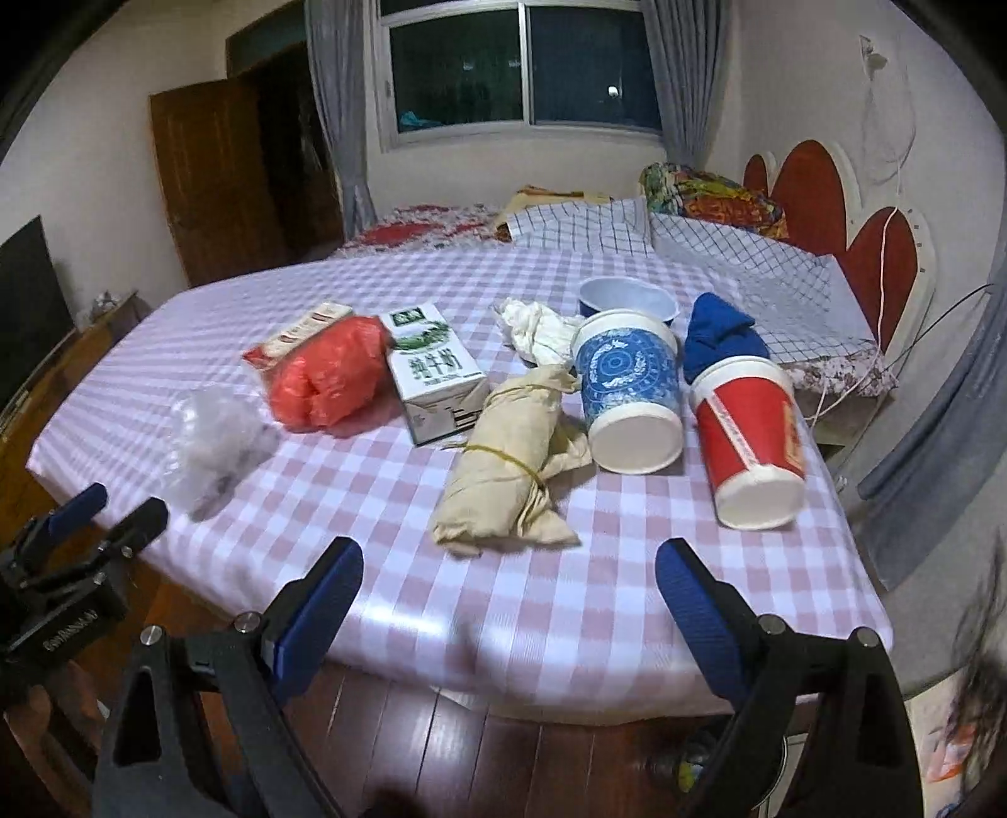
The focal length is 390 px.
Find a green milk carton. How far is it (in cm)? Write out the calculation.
Position in the image: (434, 371)
Endpoints: (394, 383), (473, 358)
Size in pixels = sqrt((473 - 394)^2 + (383 - 358)^2) = 83 px
Real size ≈ 5.3 cm
Distance = focal length * real size / size in pixels = 390 * 5.3 / 83 = 24.9 cm
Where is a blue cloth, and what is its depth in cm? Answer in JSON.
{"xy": [717, 341], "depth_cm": 24.5}
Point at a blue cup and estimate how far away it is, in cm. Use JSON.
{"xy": [630, 397], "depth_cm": 19.0}
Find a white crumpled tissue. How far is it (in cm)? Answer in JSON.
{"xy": [534, 328], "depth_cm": 28.6}
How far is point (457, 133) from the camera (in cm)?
173.5
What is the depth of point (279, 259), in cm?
244.4
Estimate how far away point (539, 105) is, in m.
1.591
